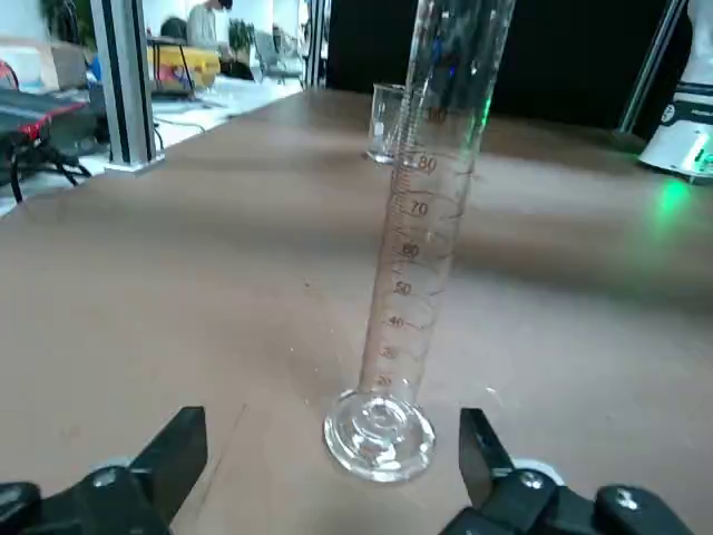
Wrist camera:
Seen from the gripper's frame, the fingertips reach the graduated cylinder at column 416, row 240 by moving 3 cm to the right, 6 cm up and 2 cm forward.
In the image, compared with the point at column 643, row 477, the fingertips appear higher.
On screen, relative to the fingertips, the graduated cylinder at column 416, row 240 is higher.
